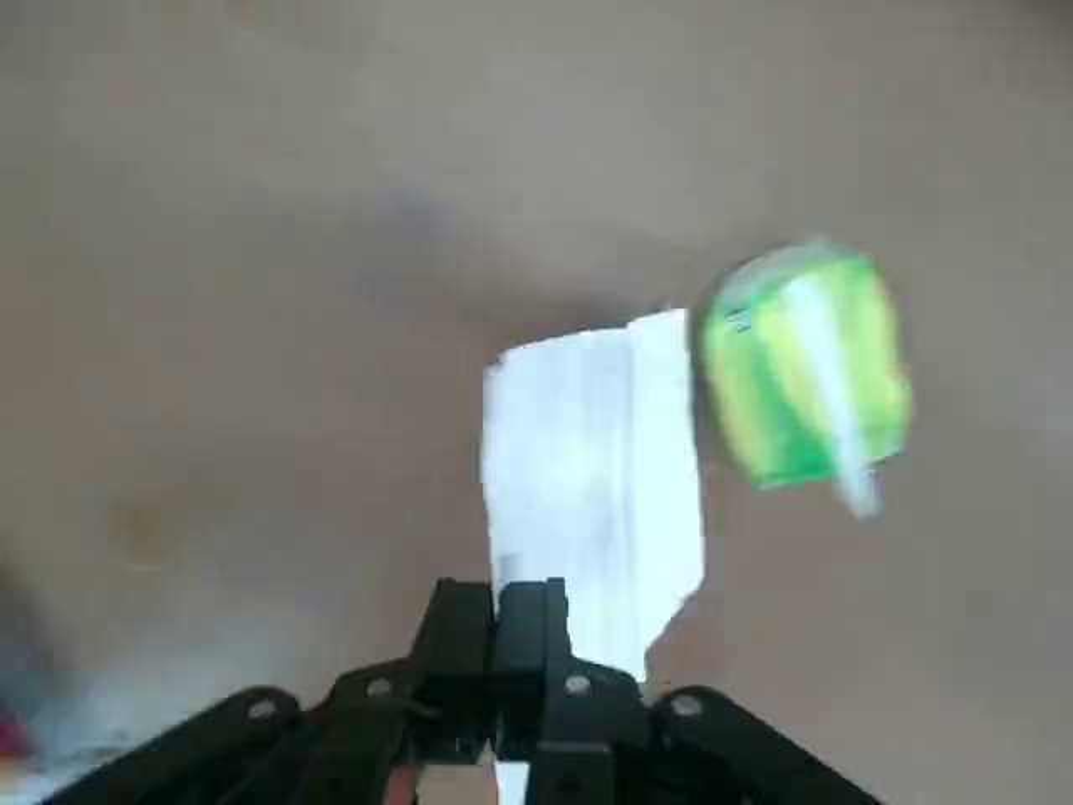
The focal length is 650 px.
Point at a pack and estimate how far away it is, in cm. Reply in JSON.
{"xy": [805, 371], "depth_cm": 39.1}
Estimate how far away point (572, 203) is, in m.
0.412
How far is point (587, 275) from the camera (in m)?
0.425
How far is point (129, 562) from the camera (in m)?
0.482
